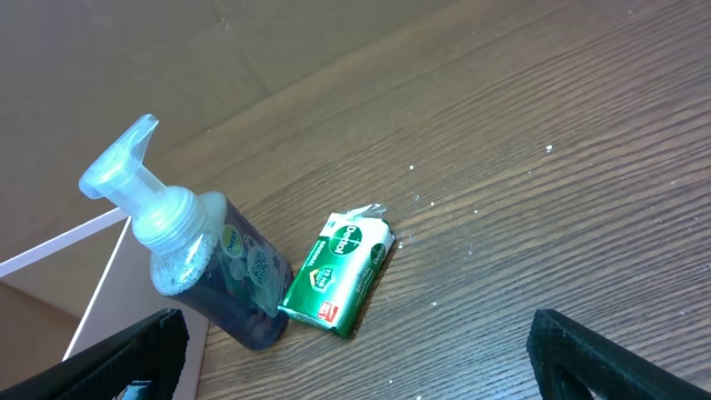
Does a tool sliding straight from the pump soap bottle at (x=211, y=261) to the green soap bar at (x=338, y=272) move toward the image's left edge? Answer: no
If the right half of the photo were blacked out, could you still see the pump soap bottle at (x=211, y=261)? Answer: yes
